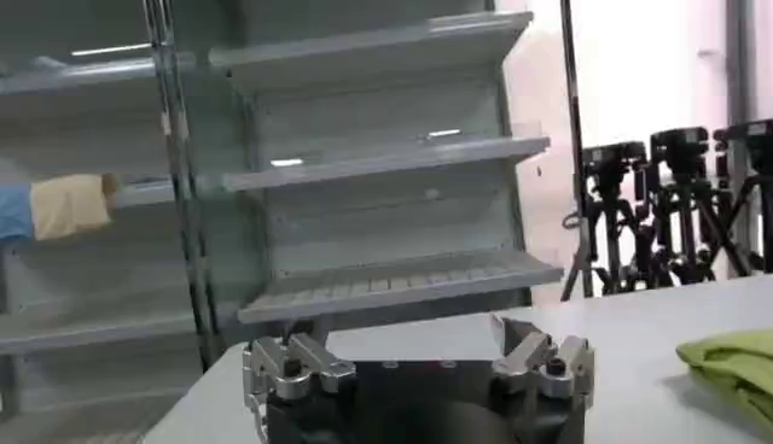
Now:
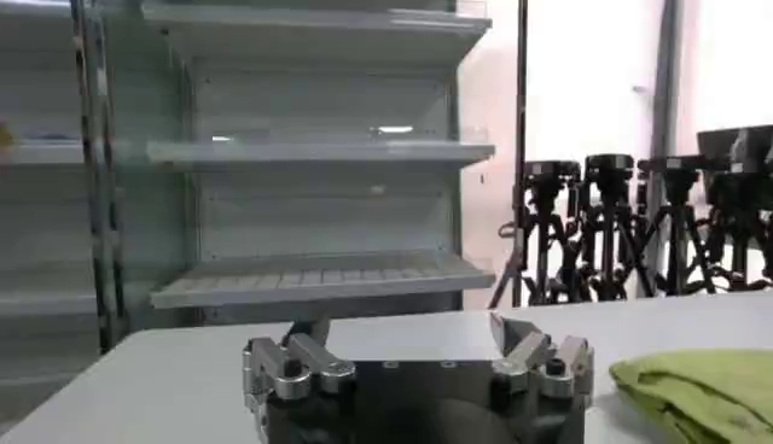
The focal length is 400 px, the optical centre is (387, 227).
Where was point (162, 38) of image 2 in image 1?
[226, 80]
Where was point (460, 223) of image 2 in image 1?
[521, 219]
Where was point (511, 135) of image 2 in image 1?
[565, 124]
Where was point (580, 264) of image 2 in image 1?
[656, 249]
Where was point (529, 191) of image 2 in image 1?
[591, 178]
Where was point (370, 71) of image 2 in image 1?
[415, 81]
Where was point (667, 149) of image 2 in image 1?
[748, 113]
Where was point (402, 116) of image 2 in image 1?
[451, 120]
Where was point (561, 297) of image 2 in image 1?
[638, 285]
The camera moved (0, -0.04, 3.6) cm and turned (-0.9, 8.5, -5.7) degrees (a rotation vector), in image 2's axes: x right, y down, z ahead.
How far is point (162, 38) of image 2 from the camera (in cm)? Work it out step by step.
Match in image 1: (226, 80)
Lens distortion: small
Without the rotation = (226, 80) rotated by (0.9, -8.5, 5.7) degrees = (168, 42)
Disparity in x = 168 - 162 = 6 px, too small to triangulate
Estimated depth ~ 110.3 cm
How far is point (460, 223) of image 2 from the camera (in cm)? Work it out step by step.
Match in image 1: (521, 219)
Lens distortion: small
Without the rotation = (521, 219) rotated by (0.9, -8.5, 5.7) degrees = (458, 223)
Disparity in x = 458 - 460 = -2 px, too small to triangulate
Estimated depth ~ 146.9 cm
